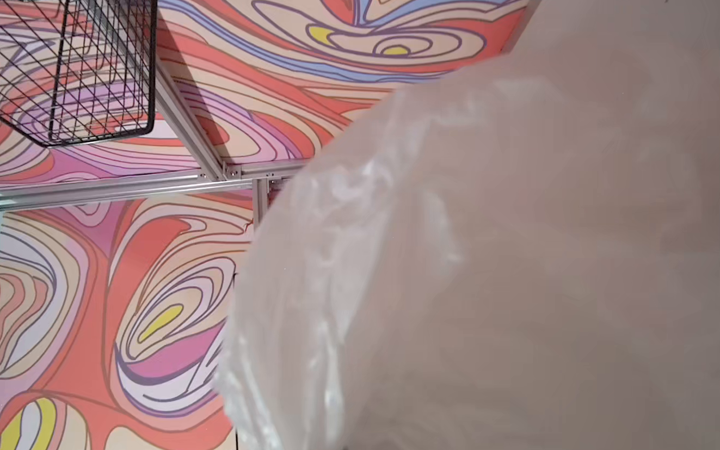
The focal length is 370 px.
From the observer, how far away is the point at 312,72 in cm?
52.4

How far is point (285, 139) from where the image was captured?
2.211 ft

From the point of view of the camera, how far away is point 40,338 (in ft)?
2.085

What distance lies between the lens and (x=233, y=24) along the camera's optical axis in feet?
1.424

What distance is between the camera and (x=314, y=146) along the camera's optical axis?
2.318ft

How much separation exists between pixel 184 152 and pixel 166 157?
0.040 m

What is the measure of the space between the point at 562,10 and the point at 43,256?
3.060ft

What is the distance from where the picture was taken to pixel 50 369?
2.039 ft

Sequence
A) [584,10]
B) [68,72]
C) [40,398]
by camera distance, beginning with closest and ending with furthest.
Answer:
[584,10] → [68,72] → [40,398]

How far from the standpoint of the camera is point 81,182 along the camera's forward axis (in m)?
0.703

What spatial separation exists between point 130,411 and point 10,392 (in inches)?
9.46

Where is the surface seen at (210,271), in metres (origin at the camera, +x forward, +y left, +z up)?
(0.695, 0.301, -0.088)

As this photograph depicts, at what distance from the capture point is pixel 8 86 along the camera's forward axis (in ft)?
1.523

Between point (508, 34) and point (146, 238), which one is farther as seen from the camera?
point (146, 238)

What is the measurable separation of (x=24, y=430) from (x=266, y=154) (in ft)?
2.156

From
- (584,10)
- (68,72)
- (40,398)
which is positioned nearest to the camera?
(584,10)

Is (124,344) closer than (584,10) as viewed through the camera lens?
No

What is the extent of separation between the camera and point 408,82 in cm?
57.1

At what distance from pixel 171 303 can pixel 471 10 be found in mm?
665

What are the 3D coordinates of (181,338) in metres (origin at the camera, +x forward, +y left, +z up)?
(0.656, 0.342, -0.204)

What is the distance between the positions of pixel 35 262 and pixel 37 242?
0.131 feet

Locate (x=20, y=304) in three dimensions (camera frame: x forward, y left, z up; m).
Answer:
(0.651, 0.681, -0.149)

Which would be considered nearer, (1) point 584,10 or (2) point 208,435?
(1) point 584,10
